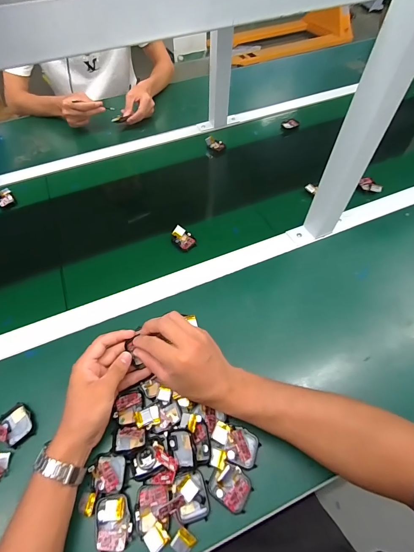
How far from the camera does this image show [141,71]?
973 millimetres

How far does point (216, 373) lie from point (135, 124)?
0.719m

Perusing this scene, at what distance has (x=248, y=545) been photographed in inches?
20.50

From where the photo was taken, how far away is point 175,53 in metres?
2.173

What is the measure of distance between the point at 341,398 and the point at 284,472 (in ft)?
0.352

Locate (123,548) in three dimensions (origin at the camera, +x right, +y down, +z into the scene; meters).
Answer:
(-0.091, 0.278, 0.343)

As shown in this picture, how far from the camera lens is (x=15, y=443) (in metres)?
0.384

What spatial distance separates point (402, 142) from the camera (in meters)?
1.333

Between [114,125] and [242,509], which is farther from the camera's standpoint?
[114,125]

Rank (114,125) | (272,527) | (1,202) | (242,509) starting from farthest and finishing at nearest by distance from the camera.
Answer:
1. (114,125)
2. (1,202)
3. (272,527)
4. (242,509)

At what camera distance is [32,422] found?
39.9 cm

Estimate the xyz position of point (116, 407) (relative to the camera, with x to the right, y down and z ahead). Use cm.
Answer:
(-12.1, 16.7, 40.5)

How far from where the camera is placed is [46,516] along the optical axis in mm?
320

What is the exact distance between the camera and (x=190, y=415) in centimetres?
39.7

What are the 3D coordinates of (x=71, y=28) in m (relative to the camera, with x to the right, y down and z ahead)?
(-0.105, -0.192, 0.198)

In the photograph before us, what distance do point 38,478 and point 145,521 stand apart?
12.7 cm

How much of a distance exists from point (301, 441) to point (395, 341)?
220 millimetres

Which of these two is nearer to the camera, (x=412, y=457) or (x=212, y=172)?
(x=412, y=457)

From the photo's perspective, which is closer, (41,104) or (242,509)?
(242,509)

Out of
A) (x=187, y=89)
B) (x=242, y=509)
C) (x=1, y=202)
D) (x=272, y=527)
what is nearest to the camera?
(x=242, y=509)

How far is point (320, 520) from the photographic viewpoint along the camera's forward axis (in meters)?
0.544

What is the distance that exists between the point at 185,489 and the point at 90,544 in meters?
0.112

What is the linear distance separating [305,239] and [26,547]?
21.69 inches
